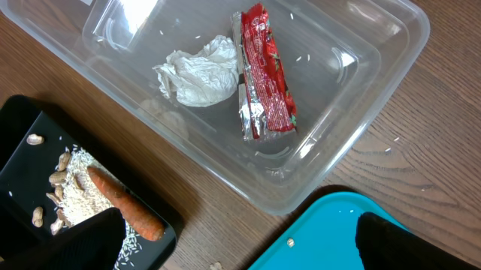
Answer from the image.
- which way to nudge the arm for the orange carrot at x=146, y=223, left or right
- Easy: left.
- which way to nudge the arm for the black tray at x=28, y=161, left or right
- Easy: left.
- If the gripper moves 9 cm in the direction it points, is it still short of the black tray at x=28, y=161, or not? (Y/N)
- Y
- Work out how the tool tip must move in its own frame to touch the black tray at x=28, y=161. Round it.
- You'd move 0.29 m left, 0.11 m down and 0.21 m forward.
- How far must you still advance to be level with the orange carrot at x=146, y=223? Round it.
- 0.14 m.
